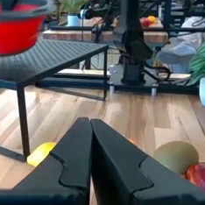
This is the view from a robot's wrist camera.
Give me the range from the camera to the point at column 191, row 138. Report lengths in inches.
21.7 inches
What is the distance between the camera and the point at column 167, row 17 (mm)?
1937 millimeters
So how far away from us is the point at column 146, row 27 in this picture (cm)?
196.1 centimeters
